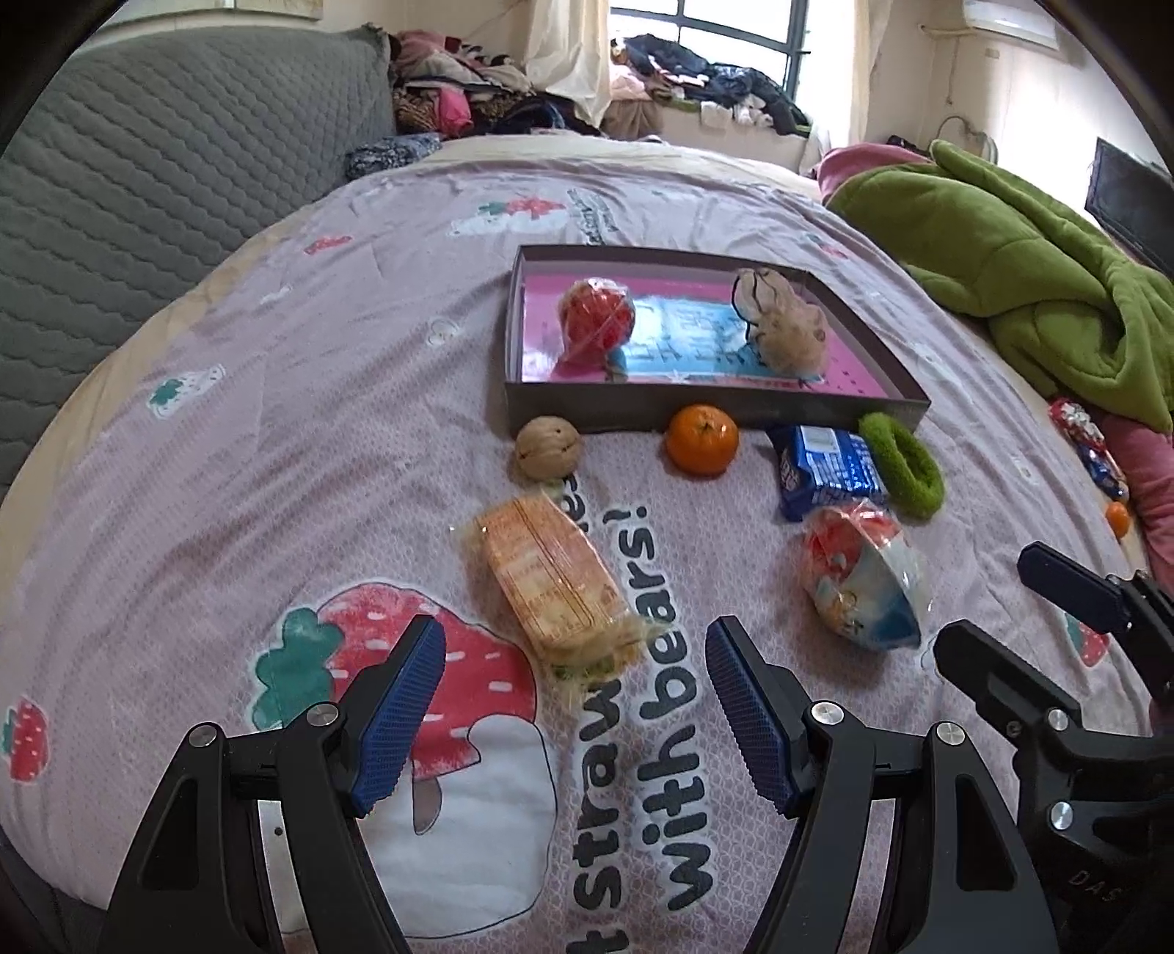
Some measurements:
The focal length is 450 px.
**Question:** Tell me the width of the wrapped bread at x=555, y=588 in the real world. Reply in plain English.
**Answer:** roughly 3.9 cm

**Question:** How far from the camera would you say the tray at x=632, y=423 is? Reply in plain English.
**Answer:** Maybe 25.1 cm.

